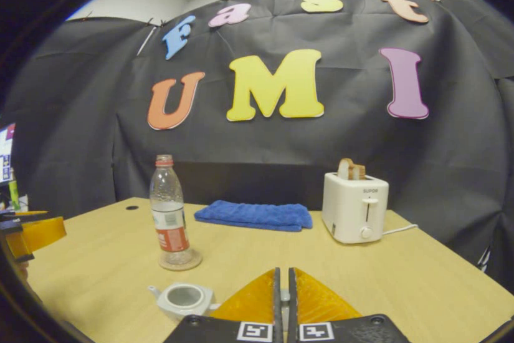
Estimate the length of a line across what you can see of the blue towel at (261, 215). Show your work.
Real size ≈ 37.0 cm
Endpoints: (195, 213), (311, 218)
Size in the image = sqrt((311 - 195)^2 + (218 - 213)^2) = 116 px
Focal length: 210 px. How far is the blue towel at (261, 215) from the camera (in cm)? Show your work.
Depth = focal length * real size / size in the image = 210 * 37.0 / 116 = 67.0 cm
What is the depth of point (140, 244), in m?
0.410
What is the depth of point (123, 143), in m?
0.792
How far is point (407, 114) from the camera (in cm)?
53.6
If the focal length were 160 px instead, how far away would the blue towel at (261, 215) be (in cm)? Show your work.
Depth = focal length * real size / size in the image = 160 * 37.0 / 116 = 51.0 cm
